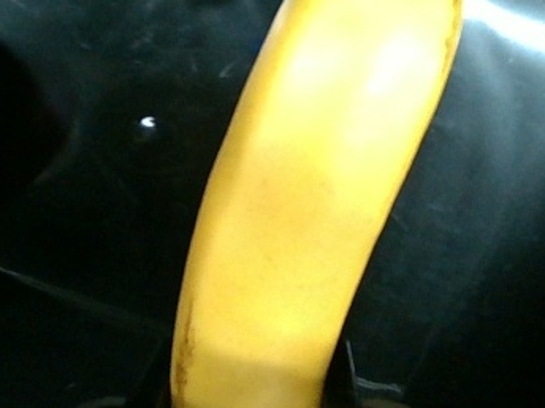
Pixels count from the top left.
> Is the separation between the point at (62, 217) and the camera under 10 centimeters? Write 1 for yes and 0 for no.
0
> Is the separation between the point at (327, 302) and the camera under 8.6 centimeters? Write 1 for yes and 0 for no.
0
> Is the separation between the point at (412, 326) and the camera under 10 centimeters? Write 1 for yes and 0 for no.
0
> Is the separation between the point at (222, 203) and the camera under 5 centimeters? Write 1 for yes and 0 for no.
0
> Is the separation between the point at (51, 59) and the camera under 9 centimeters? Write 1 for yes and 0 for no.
0
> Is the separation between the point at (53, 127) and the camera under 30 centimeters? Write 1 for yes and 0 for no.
1
